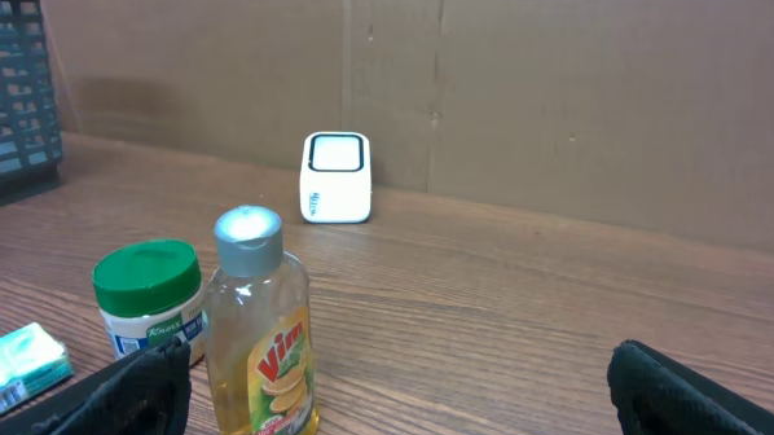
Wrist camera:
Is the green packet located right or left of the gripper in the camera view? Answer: Left.
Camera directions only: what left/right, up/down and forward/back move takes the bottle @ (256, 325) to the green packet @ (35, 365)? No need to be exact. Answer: 18 cm to the left, 5 cm down and 7 cm forward.
